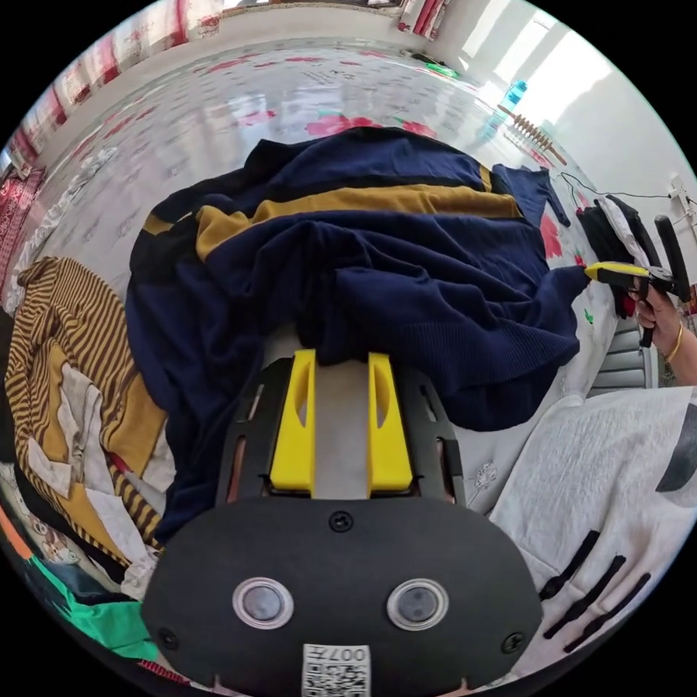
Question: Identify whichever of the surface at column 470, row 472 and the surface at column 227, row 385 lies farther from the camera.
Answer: surface at column 470, row 472

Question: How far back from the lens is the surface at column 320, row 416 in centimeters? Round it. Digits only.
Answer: 19

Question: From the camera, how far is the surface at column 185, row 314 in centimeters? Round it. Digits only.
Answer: 17

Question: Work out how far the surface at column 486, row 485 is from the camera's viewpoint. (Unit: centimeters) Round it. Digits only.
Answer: 20

